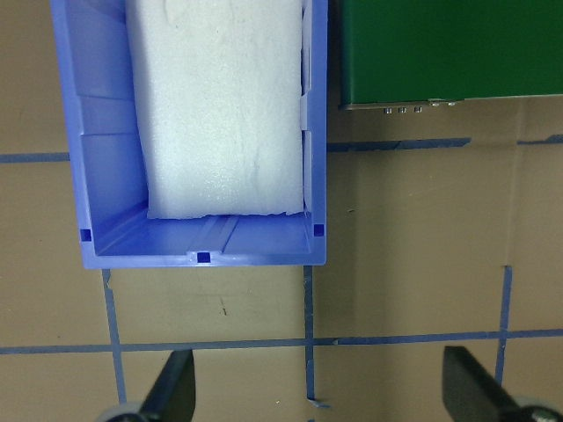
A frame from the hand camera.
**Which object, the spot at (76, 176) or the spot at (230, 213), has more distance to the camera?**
The spot at (230, 213), I'd say.

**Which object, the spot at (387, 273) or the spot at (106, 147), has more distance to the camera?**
The spot at (387, 273), I'd say.

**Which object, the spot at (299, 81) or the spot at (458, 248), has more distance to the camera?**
The spot at (458, 248), I'd say.

